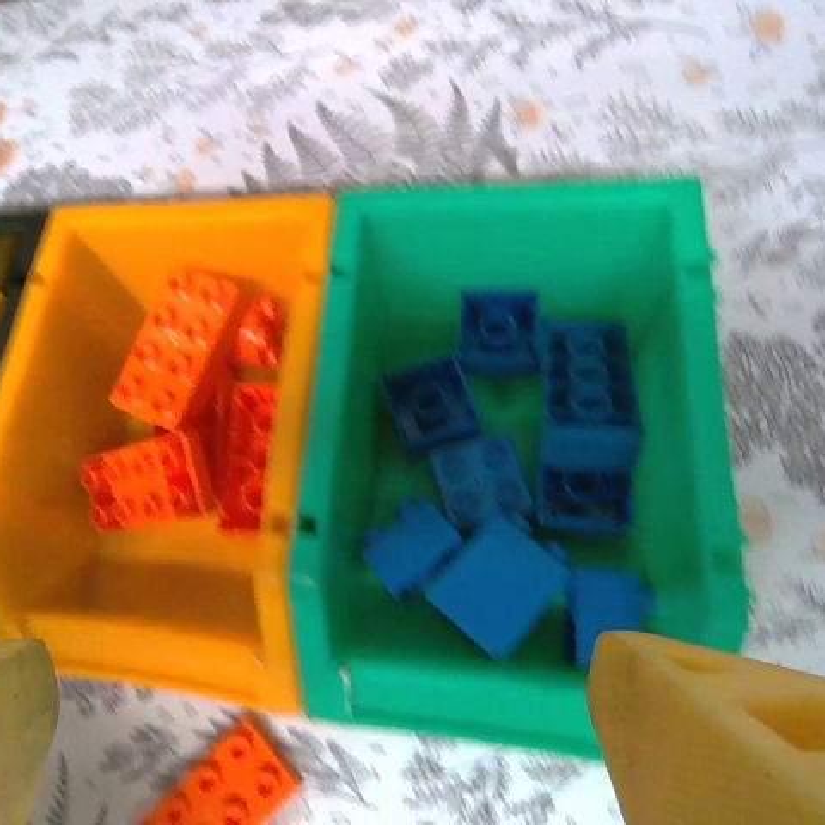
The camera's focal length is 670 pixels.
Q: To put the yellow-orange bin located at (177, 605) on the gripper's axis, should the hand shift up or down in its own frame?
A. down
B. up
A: A
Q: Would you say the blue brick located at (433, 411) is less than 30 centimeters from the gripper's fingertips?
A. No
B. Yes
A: B
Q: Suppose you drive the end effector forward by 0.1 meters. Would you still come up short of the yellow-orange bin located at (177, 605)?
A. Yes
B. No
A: A
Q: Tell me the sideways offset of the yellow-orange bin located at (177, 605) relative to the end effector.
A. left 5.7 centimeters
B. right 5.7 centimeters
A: A
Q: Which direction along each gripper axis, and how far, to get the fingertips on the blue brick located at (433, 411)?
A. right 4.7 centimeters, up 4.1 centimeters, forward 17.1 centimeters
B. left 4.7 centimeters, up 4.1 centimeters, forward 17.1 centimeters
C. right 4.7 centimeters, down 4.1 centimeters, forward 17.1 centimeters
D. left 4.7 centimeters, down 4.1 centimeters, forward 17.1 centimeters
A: C
